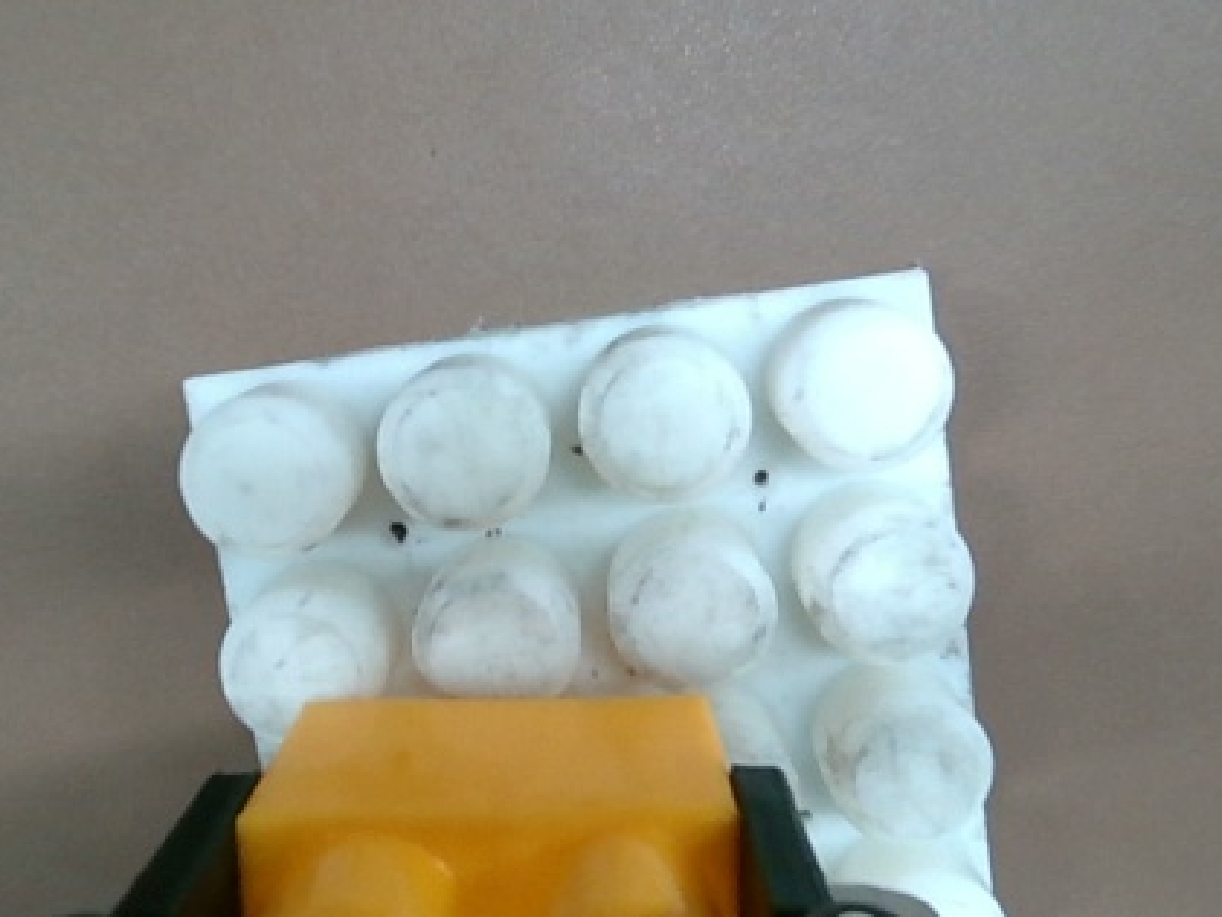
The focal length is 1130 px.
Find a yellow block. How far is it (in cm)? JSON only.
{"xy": [474, 872], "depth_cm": 13.7}
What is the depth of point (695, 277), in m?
0.19
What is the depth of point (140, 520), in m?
0.20
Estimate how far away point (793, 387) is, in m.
0.17
